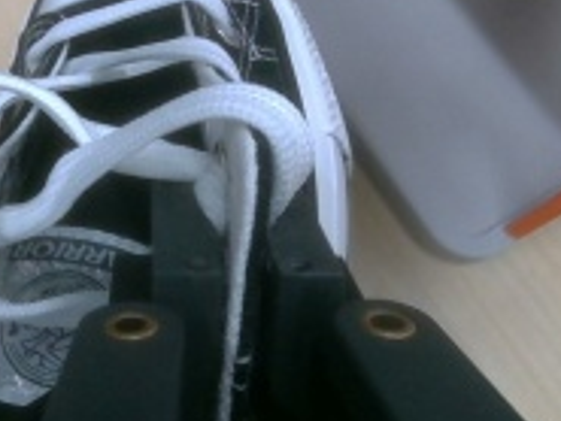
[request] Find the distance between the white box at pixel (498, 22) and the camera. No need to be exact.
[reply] 36 cm
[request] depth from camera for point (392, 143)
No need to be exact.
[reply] 32 cm
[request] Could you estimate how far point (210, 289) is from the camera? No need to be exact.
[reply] 8 cm
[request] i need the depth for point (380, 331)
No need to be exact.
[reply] 7 cm
